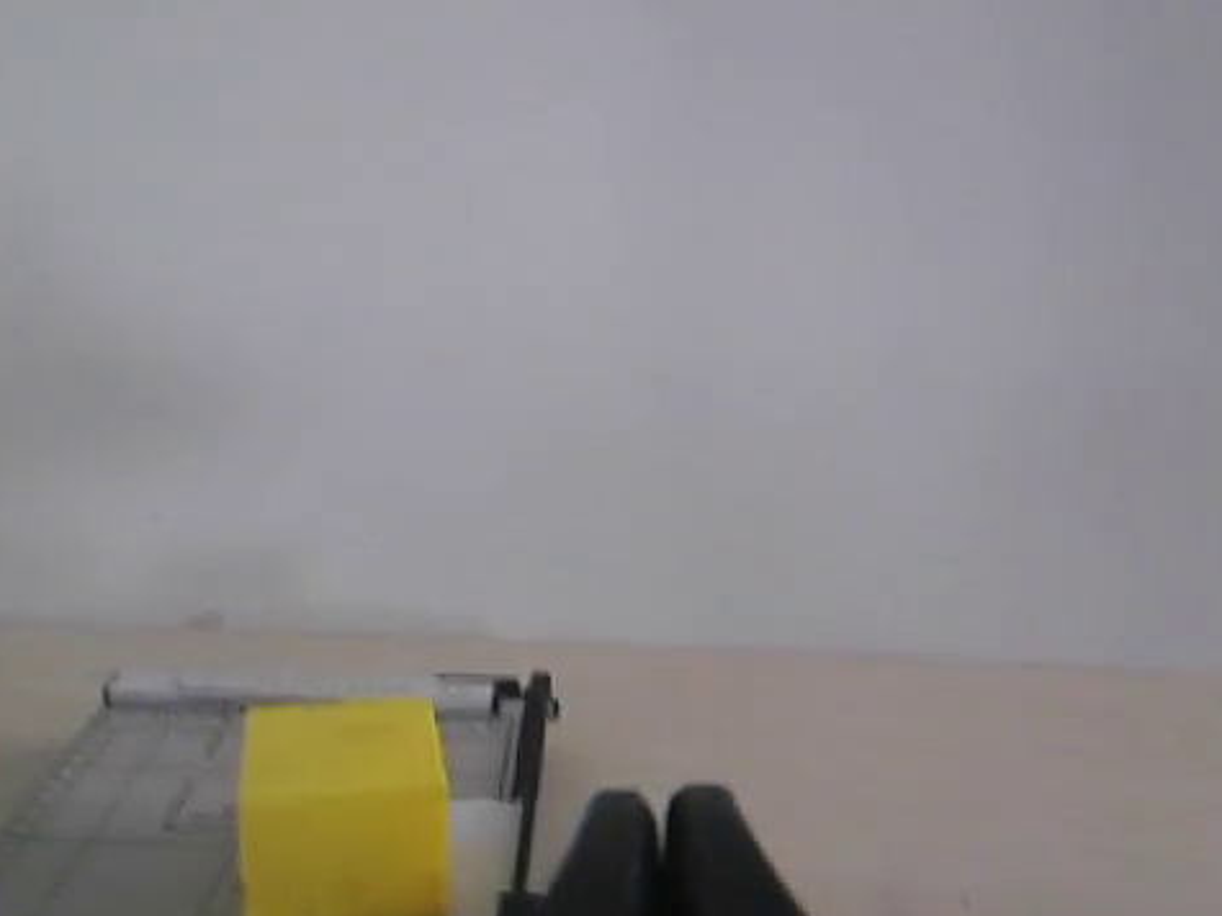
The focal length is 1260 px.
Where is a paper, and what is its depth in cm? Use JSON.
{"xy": [343, 801], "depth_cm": 37.9}
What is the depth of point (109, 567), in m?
0.70
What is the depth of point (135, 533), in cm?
69.1
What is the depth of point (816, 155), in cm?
61.5
